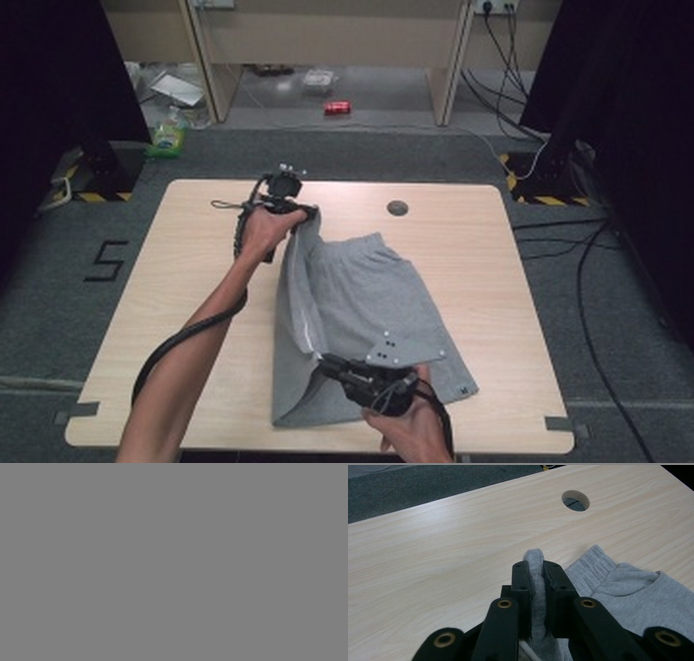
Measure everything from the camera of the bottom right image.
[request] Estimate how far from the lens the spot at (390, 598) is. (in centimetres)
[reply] 19.6 centimetres.
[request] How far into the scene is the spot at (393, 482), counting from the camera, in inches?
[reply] 44.1 inches.
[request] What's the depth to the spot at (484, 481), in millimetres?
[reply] 1220 millimetres.
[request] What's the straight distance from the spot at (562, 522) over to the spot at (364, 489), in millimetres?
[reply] 1345 millimetres.
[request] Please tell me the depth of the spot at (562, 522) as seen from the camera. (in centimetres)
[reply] 27.8 centimetres.
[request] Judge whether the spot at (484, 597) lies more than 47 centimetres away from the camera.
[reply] Nope.
